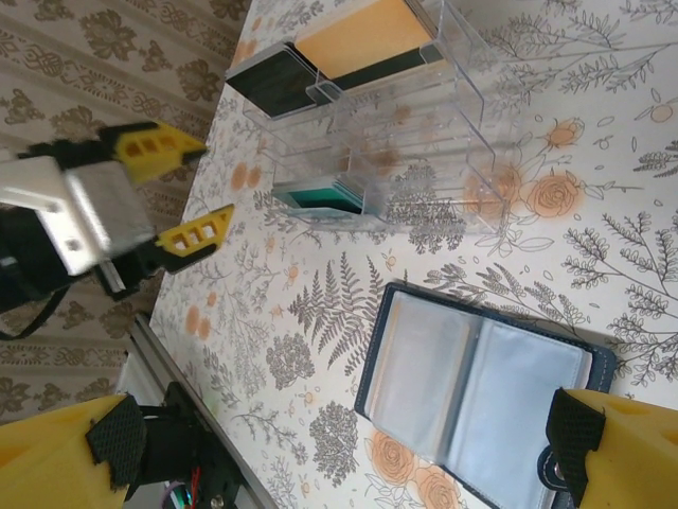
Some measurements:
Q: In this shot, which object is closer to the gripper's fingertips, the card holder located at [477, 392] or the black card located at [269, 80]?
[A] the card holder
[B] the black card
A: [A]
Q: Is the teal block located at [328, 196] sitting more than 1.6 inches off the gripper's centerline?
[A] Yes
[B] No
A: [B]
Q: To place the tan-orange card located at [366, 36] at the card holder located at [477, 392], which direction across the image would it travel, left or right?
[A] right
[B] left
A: [A]
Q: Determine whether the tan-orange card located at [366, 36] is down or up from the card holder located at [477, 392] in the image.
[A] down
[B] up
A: [B]
